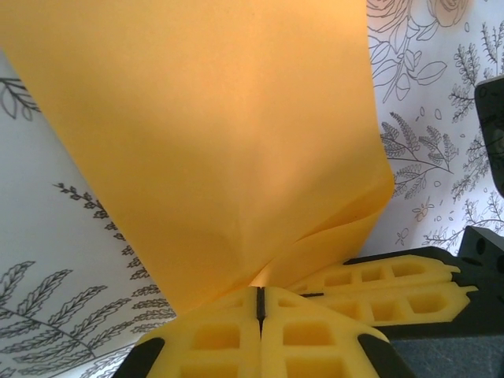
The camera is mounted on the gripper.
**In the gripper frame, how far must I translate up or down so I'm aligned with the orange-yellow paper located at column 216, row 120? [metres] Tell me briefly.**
Move 0.053 m up.

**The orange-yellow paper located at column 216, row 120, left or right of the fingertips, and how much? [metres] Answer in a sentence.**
The left/right gap between the gripper fingers and the orange-yellow paper located at column 216, row 120 measures 0.012 m left.

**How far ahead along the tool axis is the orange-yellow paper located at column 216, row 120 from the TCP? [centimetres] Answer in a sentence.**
The axial distance from the jaws to the orange-yellow paper located at column 216, row 120 is 1.2 cm.

